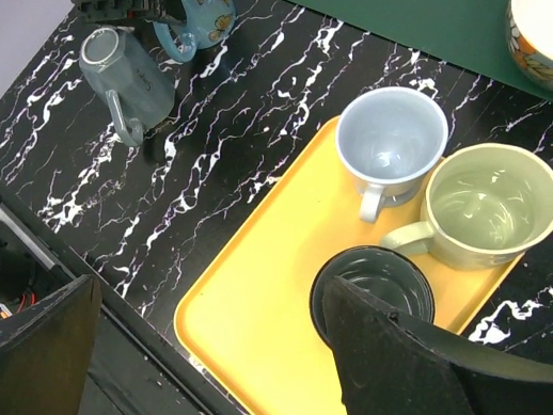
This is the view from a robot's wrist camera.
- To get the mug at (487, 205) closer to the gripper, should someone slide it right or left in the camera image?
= left
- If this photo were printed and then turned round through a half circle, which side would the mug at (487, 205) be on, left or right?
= left
